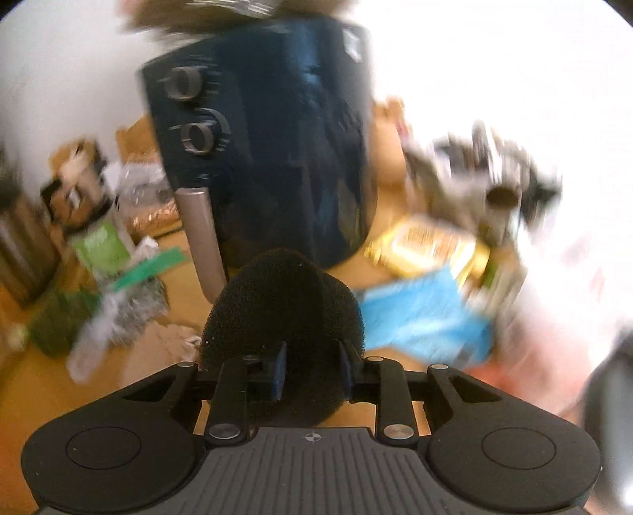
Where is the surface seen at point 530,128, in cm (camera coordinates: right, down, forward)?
(40.5, -27.1, 39.0)

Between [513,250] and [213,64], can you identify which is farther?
[513,250]

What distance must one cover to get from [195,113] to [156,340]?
0.732ft

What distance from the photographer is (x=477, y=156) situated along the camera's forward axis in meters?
0.258

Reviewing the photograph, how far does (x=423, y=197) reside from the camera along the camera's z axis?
358 millimetres

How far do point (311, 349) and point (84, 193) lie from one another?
38.2cm

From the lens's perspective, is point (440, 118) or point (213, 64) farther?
point (440, 118)

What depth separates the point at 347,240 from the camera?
0.333m

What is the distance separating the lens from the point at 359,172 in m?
0.295

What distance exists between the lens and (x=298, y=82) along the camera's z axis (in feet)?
0.645

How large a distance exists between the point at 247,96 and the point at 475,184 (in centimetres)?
20.6

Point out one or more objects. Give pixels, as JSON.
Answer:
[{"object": "round black sponge", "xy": [283, 317]}]

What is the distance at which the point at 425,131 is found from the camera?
48.5 cm

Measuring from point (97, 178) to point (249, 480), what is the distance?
0.447 m

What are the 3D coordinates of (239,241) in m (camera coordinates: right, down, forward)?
(-0.078, -0.036, 0.306)

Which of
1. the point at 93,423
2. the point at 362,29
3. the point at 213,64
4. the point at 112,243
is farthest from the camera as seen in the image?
the point at 112,243

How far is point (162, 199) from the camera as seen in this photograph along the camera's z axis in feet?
1.623

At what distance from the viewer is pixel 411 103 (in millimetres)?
457
